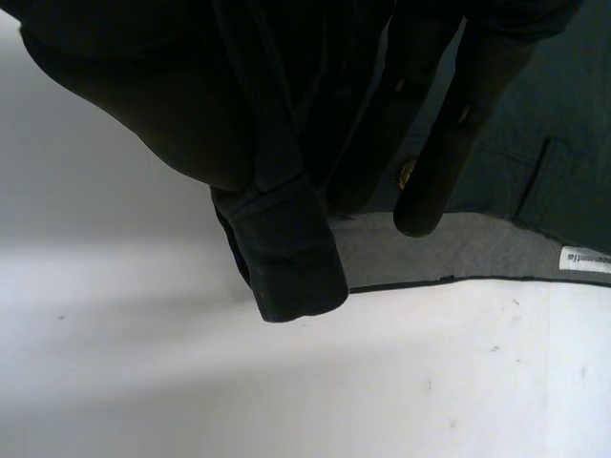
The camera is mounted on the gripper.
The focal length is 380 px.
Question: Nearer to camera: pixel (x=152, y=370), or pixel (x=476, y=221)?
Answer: Pixel (x=152, y=370) is nearer.

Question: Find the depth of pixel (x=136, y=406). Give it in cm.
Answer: That's 17 cm.

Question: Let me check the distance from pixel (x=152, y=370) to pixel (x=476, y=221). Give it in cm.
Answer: ~19 cm

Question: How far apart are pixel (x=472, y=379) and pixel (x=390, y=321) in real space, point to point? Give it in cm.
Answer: It's about 8 cm.

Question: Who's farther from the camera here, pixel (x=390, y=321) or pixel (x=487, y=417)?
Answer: pixel (x=487, y=417)

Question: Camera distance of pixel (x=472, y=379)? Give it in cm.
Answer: The camera is 24 cm from pixel (x=472, y=379).

